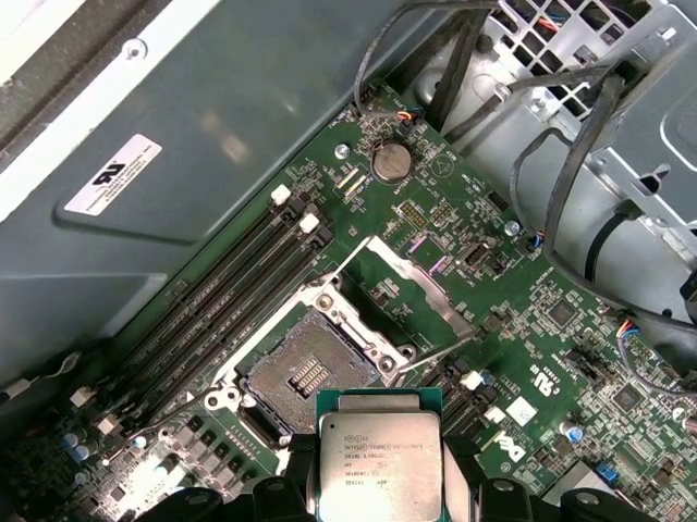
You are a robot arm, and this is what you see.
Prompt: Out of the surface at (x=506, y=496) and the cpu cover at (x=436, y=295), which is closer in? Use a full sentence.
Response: Looking at the surface at (x=506, y=496) and the cpu cover at (x=436, y=295), the camera sits closer to the surface at (x=506, y=496).

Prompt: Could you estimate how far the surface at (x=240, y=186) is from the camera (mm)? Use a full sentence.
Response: The scene depth at the surface at (x=240, y=186) is 216 mm.

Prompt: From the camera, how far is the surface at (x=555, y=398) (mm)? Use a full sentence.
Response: The range from the camera to the surface at (x=555, y=398) is 232 mm.

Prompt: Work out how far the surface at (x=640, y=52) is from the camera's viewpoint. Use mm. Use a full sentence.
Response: The z-distance from the camera to the surface at (x=640, y=52) is 174 mm.

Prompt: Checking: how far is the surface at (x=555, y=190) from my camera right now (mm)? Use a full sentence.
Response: From where the picture was taken, the surface at (x=555, y=190) is about 180 mm away.

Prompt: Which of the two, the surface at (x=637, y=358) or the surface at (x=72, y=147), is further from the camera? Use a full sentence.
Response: When the surface at (x=637, y=358) and the surface at (x=72, y=147) are compared by camera distance, the farther is the surface at (x=637, y=358).

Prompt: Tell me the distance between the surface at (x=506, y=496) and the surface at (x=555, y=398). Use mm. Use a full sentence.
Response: The 3D distance between the surface at (x=506, y=496) and the surface at (x=555, y=398) comes to 152 mm.

